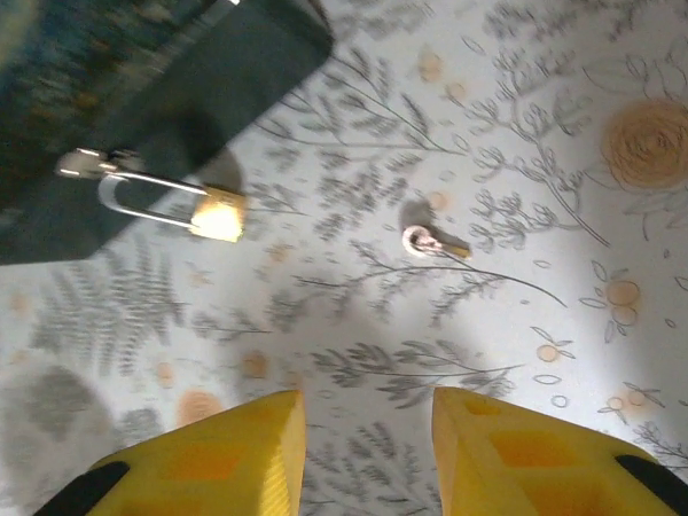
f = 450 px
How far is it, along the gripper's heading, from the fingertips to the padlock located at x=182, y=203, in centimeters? 20.1 cm.
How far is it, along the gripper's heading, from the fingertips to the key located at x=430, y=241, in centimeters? 13.6 cm.
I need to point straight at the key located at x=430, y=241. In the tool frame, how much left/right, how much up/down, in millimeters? Right by 34 mm, down by 25 mm.
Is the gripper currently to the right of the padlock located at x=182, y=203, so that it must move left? Yep.
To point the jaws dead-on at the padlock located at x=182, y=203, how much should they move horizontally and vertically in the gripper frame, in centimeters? Left by 11.5 cm, down by 2.8 cm.
